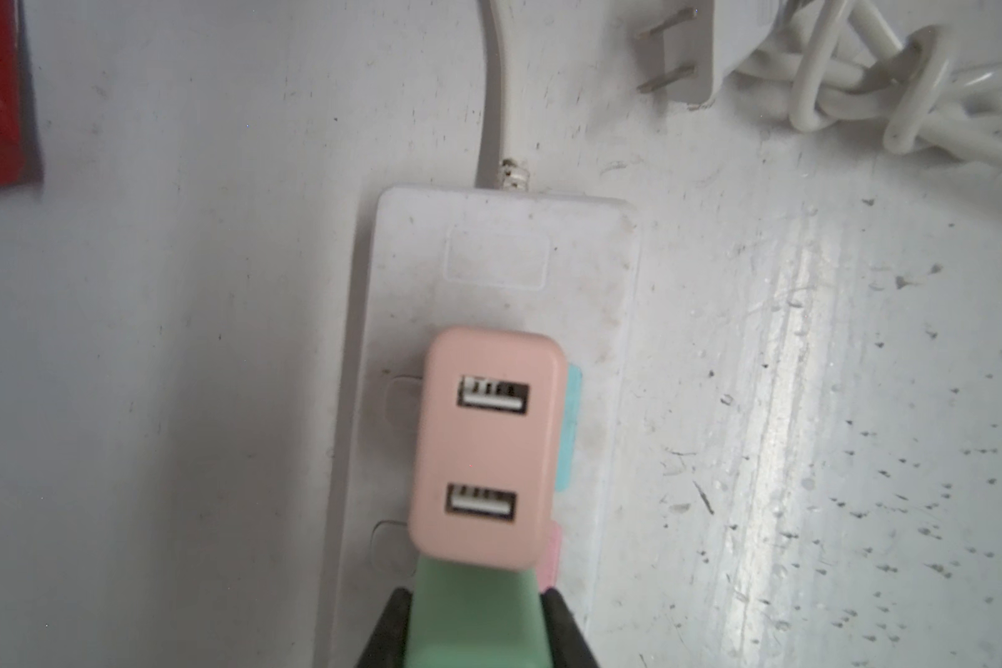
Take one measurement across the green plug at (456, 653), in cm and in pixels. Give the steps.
Physical size: about 2.4 cm
Edges: (405, 653), (550, 655)
Size in the image = sqrt((550 - 405)^2 + (655 - 653)^2) = 145 px
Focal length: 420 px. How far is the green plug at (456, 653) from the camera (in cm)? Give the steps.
Distance = focal length * physical size / size in the image = 420 * 2.4 / 145 = 7.0 cm
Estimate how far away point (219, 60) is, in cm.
16.5
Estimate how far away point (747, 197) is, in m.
0.136
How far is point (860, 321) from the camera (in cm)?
13.2
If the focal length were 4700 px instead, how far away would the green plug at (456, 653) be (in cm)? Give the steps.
Distance = focal length * physical size / size in the image = 4700 * 2.4 / 145 = 77.8 cm
